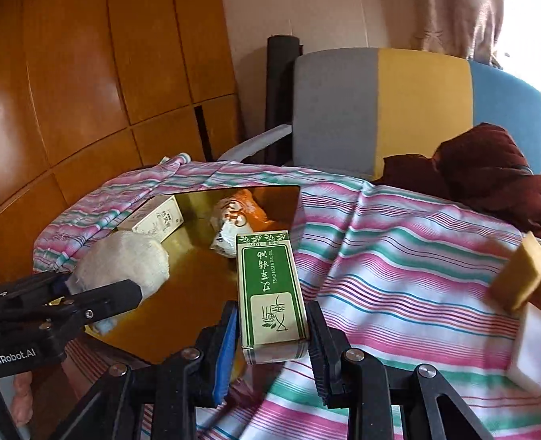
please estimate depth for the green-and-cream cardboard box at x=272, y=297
11.1 cm.
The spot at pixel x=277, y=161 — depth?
118.8 cm.
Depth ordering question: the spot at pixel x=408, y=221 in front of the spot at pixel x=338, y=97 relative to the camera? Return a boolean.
True
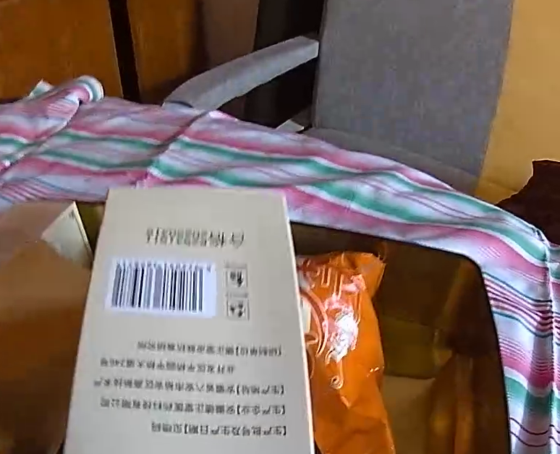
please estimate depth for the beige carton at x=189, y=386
8.2 cm.
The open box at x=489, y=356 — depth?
16.8 cm.
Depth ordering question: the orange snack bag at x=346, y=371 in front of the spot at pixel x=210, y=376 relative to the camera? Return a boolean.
False
